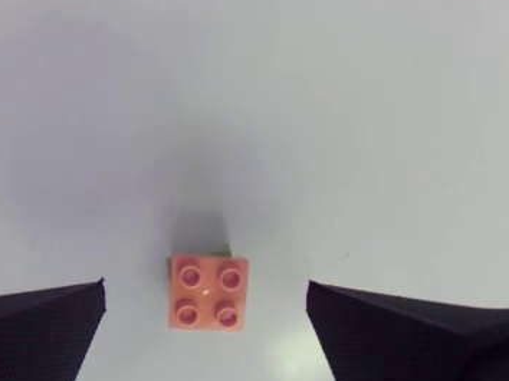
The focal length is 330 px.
What's the orange brick's width?
About 3.1 centimeters.
Estimate the distance from the camera to the orange brick.
About 13.4 centimeters.
